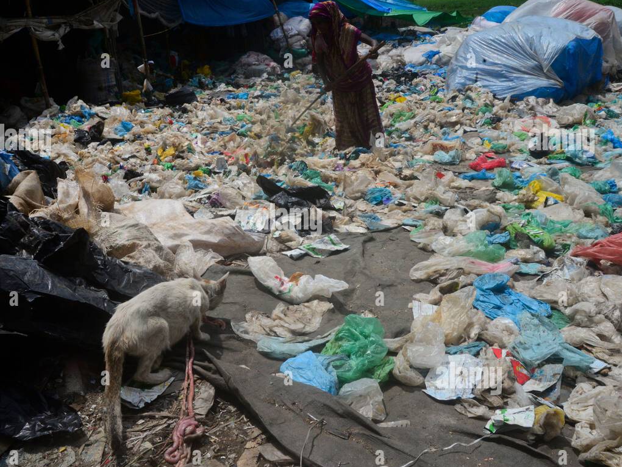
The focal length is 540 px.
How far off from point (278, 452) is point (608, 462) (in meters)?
1.47

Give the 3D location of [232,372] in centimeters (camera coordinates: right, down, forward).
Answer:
(-43, 77, 293)

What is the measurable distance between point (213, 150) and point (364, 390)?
505cm

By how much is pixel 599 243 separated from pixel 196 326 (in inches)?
123

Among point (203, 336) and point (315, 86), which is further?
point (315, 86)

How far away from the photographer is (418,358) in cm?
302

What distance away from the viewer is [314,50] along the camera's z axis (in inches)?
269

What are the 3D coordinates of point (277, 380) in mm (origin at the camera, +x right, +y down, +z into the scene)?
(-185, 797, 2878)

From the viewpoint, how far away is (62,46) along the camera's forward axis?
966cm

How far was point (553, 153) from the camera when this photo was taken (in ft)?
23.7

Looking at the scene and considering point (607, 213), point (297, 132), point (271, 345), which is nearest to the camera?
point (271, 345)

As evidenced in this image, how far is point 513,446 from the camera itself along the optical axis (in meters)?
2.50

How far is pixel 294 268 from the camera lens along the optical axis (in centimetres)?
439

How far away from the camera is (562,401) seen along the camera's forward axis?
9.46 feet

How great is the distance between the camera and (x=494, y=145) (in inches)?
294

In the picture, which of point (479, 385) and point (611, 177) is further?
point (611, 177)

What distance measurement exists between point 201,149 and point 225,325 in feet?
14.0

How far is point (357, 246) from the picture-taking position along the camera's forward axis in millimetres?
4711

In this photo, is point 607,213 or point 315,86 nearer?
point 607,213

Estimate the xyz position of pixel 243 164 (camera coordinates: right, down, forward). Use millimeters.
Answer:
(-818, -832, 6474)

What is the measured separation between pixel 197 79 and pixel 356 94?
6985 mm

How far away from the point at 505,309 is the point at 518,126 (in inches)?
214

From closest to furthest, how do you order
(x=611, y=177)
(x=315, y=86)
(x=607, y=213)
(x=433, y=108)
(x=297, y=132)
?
(x=607, y=213), (x=611, y=177), (x=297, y=132), (x=433, y=108), (x=315, y=86)
